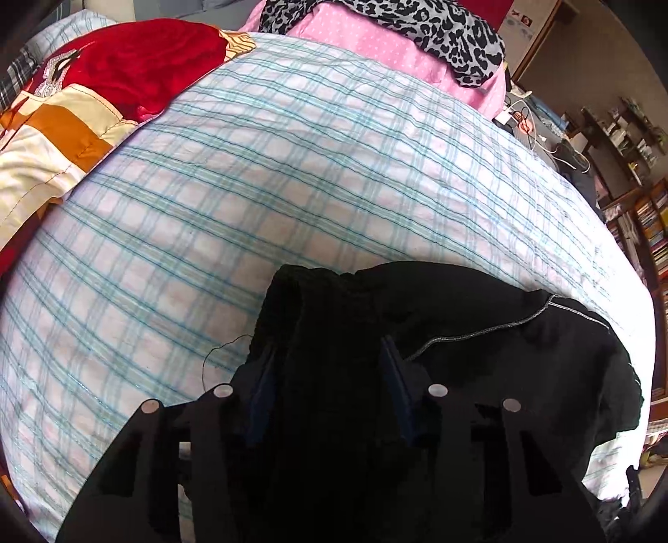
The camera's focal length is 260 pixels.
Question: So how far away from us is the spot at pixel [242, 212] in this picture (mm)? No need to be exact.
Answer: That's 154 mm.

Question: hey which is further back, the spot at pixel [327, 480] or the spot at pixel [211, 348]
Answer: Looks like the spot at pixel [211, 348].

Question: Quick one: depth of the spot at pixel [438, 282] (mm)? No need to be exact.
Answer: I'd say 162 mm.

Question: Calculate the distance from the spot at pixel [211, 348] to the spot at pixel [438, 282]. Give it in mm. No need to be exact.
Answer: 144 mm

